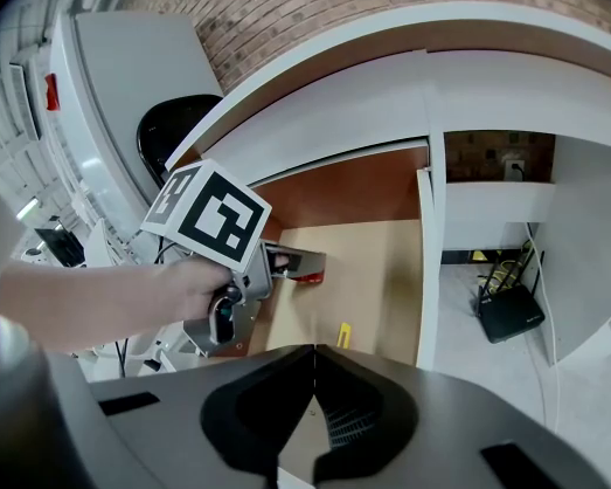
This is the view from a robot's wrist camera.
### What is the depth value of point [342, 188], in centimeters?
23.2

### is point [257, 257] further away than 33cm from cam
no

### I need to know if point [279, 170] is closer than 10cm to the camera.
no

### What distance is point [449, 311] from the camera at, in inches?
23.2

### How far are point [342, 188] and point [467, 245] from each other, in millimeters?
769

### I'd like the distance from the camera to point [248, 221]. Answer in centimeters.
13.7

